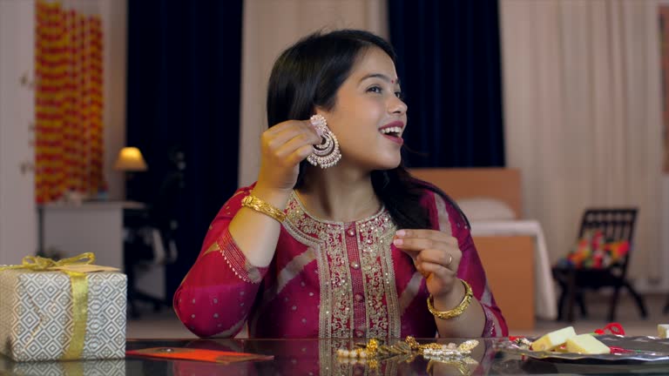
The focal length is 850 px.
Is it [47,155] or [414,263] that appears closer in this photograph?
[414,263]

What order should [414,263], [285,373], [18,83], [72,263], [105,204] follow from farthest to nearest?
1. [105,204]
2. [18,83]
3. [414,263]
4. [72,263]
5. [285,373]

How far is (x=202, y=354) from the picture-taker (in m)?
0.98

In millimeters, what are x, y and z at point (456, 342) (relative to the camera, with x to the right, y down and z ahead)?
(151, 191, 1053)

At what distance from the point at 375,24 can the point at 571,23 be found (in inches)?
55.9

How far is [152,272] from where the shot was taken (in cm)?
625

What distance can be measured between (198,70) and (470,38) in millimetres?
2009

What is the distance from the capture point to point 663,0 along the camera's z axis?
625 centimetres

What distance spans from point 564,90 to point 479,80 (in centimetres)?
62

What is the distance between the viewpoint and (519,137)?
6.16 m

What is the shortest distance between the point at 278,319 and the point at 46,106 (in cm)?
487

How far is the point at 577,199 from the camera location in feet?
20.3

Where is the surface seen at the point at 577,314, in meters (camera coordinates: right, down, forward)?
(1.57, 0.82, 5.48)

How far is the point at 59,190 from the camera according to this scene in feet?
19.3

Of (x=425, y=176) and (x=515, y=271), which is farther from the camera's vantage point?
(x=425, y=176)

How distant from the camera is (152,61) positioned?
632 centimetres

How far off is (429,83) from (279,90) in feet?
16.0

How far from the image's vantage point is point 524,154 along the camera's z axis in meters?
6.16

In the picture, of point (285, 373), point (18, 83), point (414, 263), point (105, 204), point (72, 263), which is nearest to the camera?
point (285, 373)

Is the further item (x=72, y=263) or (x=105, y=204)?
(x=105, y=204)

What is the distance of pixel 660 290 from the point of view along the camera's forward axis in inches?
247

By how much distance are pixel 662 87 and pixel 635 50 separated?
396mm

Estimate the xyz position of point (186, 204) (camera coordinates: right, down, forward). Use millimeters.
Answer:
(-1082, 124, 6230)
